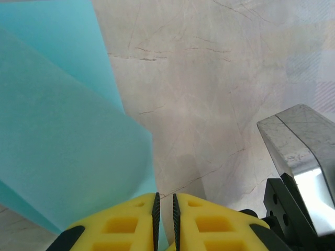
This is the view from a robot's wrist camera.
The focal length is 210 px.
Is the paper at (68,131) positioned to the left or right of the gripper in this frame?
left

